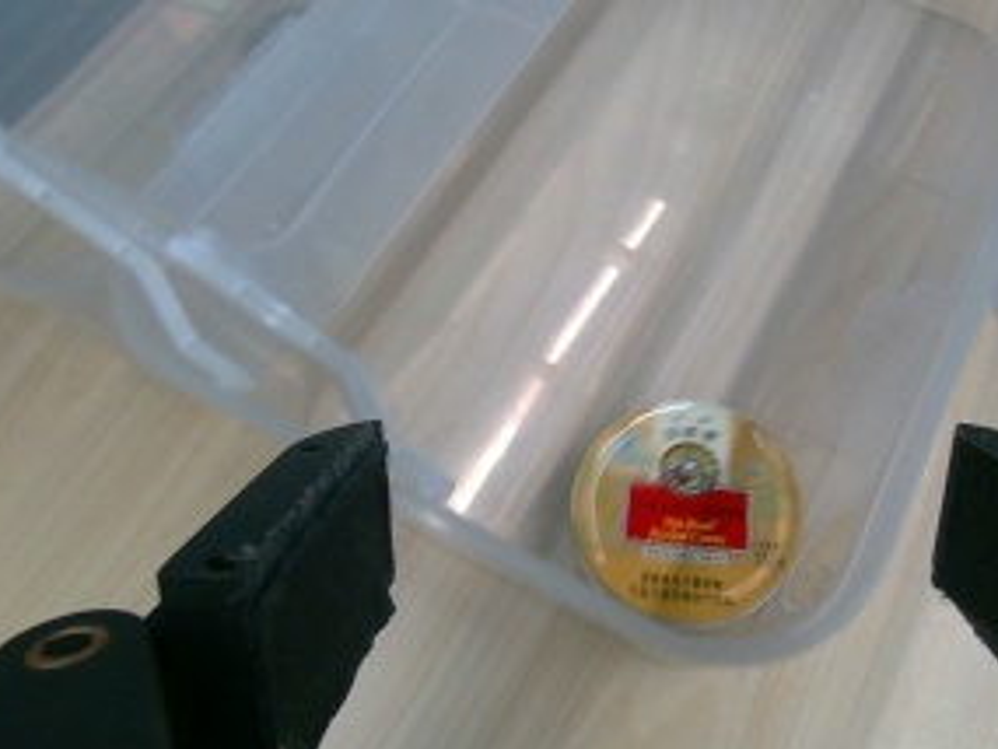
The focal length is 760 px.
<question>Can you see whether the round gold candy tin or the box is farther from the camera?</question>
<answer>The box.</answer>
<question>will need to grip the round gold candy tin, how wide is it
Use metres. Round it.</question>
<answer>0.07 m.</answer>
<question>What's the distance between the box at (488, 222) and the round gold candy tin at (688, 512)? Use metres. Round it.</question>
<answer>0.15 m.</answer>
